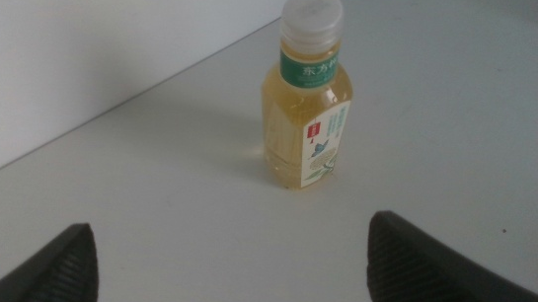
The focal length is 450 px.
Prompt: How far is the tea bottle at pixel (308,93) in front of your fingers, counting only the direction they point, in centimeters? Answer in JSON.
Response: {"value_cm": 21.4}

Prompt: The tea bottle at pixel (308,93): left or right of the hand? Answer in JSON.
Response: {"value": "right"}

